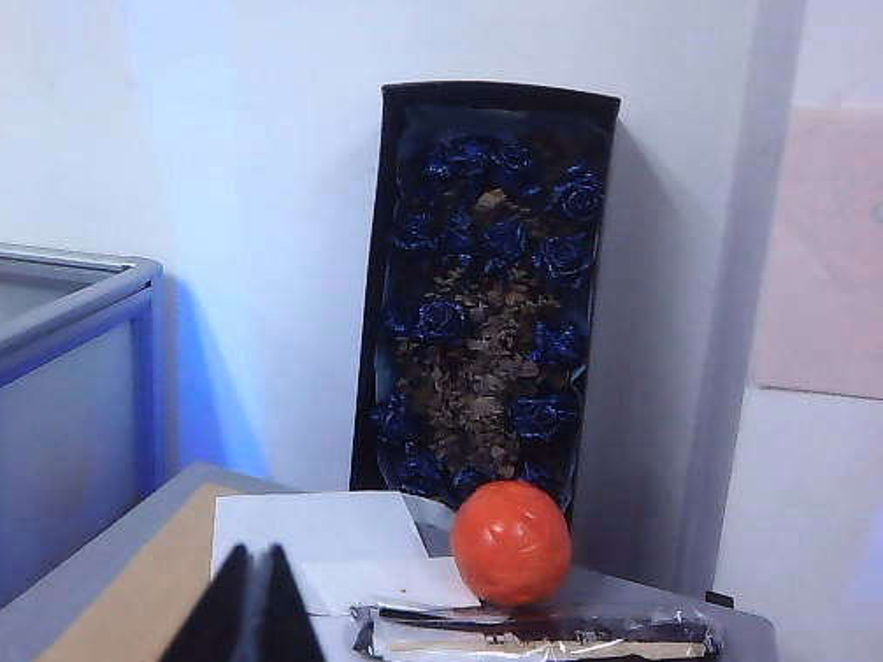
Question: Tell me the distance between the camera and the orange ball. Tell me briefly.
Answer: About 495 millimeters from the camera.

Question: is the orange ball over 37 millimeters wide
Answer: Yes.

